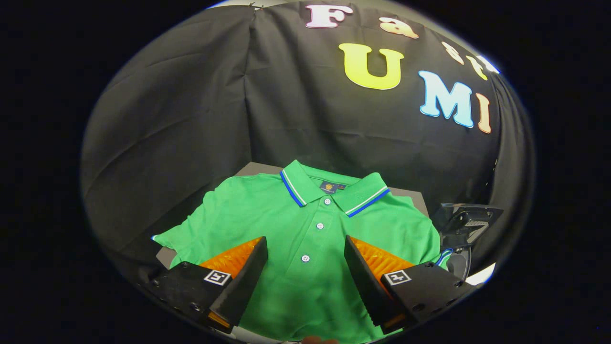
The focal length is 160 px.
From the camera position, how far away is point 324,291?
4.48 inches

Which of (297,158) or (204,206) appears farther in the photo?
(297,158)

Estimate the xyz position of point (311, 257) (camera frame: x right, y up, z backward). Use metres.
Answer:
(0.002, -0.099, -0.152)

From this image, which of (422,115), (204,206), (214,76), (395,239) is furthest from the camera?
(422,115)

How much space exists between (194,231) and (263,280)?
124 millimetres

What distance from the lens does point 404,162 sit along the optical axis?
28.32 inches

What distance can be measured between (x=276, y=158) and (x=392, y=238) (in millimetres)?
762

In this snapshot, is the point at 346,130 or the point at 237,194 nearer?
the point at 237,194

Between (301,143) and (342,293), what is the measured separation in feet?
2.530

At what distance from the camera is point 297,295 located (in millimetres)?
109

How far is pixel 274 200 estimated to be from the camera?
0.761 feet

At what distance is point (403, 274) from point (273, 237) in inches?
5.88

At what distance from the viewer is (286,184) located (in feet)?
0.835

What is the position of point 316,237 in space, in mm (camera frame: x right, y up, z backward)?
(8, -81, -176)

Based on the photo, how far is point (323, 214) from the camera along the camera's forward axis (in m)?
0.210

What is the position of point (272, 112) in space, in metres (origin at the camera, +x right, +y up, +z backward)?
(-0.183, 0.370, -0.684)

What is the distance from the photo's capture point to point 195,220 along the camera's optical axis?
17.8 centimetres

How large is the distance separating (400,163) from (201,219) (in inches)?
33.67

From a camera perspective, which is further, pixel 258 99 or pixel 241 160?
pixel 241 160

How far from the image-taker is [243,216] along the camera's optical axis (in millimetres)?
198

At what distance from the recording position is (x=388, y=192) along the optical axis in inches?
8.71

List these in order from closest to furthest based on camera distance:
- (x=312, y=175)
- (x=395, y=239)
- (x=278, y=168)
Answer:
(x=395, y=239), (x=312, y=175), (x=278, y=168)

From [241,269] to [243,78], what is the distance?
2.738ft
